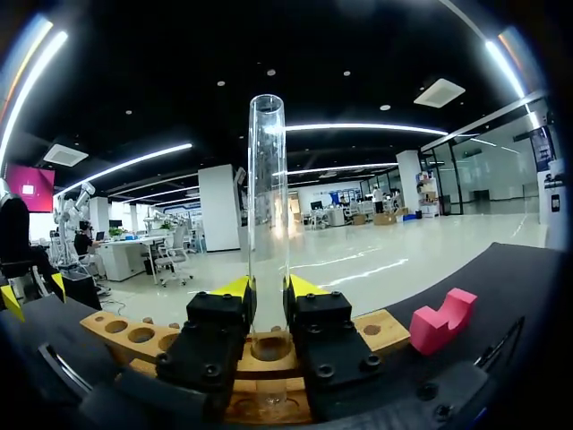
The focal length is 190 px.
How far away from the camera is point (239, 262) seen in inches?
149.92

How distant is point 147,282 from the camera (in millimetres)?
2523

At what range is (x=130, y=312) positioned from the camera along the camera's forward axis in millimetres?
1438

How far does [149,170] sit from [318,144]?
483.3cm

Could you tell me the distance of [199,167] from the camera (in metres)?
4.96

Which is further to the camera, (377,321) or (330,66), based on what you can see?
(330,66)

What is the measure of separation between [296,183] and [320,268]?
11.284 feet

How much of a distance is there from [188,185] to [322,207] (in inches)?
167.97

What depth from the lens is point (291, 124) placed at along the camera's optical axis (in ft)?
11.70

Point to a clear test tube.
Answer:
(269, 196)

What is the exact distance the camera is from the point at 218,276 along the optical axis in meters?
2.94

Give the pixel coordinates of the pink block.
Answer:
[444,318]

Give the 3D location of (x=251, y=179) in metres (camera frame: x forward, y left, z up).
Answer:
(0.107, 0.013, 0.017)

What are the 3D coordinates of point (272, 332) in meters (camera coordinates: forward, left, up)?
(0.091, 0.001, -0.070)

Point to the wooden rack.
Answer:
(132,335)

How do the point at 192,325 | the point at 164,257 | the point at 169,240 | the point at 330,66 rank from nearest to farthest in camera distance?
1. the point at 192,325
2. the point at 330,66
3. the point at 164,257
4. the point at 169,240

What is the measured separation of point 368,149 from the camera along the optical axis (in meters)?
5.17

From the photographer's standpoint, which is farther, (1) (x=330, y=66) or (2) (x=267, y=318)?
(1) (x=330, y=66)

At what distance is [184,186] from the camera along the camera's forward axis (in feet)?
17.86

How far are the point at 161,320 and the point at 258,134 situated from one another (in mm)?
2099
